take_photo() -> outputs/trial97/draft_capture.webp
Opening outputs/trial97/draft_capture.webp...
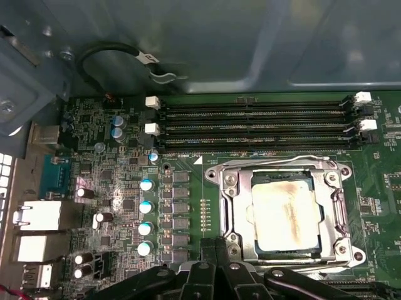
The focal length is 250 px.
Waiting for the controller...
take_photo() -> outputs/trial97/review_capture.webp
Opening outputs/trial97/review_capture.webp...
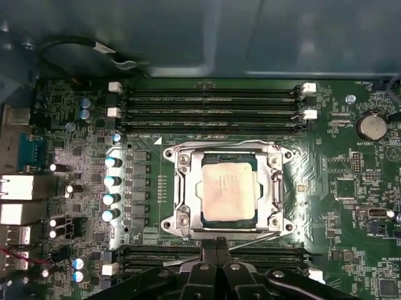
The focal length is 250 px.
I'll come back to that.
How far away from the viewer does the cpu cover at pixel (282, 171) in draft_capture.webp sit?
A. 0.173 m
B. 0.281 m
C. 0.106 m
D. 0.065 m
A. 0.173 m
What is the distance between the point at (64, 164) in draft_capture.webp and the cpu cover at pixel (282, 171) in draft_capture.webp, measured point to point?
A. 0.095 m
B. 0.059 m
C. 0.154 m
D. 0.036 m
C. 0.154 m
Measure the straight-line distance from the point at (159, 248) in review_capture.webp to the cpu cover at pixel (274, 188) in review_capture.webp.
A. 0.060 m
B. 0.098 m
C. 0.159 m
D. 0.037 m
B. 0.098 m
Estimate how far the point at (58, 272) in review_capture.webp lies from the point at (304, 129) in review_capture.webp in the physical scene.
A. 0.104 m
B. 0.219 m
B. 0.219 m
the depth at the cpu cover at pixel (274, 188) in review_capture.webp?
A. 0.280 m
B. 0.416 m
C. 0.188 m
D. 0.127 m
C. 0.188 m
